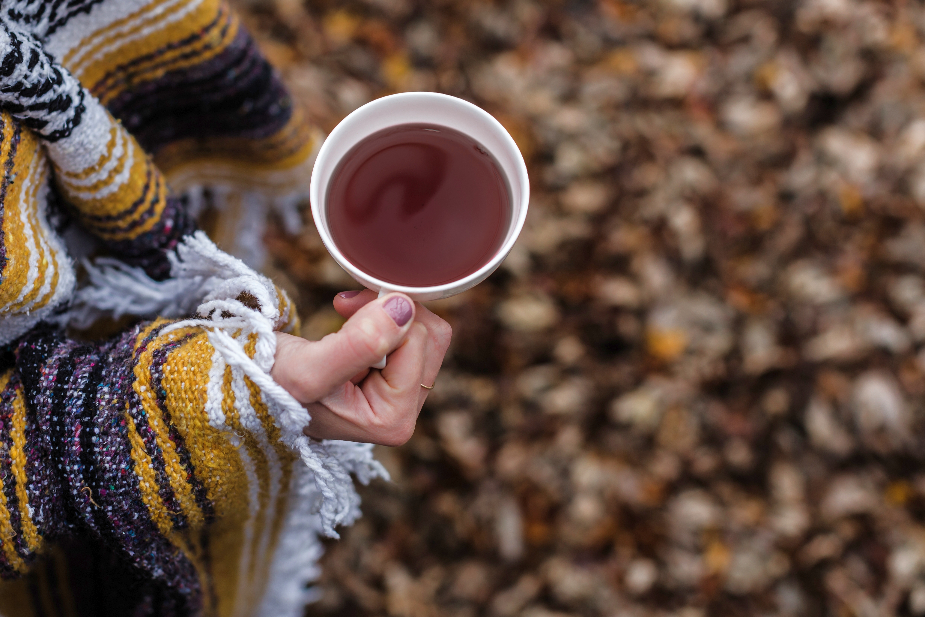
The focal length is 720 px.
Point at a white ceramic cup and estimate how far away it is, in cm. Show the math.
Position in the image: (421, 115)
Opposite edges: (312, 174), (526, 176)
Size in pixels = sqrt((526 - 312)^2 + (176 - 174)^2) = 214 px
Real size: about 9.9 cm
Distance = focal length * real size / size in pixels = 720 * 9.9 / 214 = 33.3 cm
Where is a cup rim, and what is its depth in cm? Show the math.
Position in the image: (433, 288)
Opposite edges: (311, 203), (529, 193)
Size in pixels = sqrt((529 - 311)^2 + (203 - 193)^2) = 218 px
Real size: about 9.1 cm
Distance = focal length * real size / size in pixels = 720 * 9.1 / 218 = 30.1 cm
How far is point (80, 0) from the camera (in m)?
0.323
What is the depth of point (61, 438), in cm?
30.5
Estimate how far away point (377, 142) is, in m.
0.347
